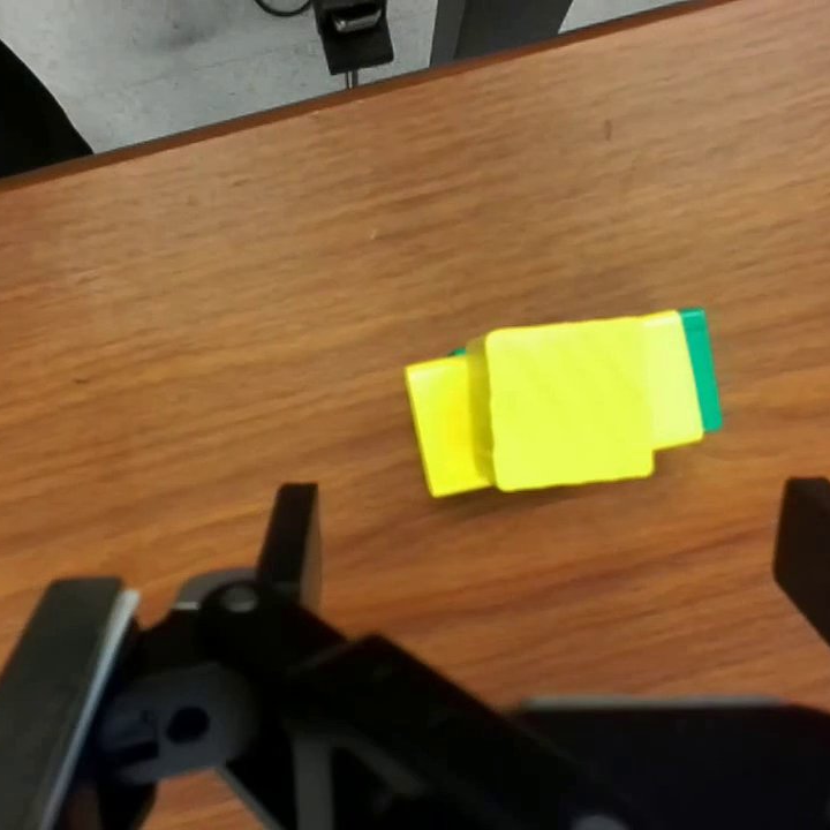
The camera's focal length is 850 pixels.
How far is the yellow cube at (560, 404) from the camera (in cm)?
18.6
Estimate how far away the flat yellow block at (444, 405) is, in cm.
21.2
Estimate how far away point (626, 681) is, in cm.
24.0
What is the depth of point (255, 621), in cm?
10.9
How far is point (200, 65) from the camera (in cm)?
96.3
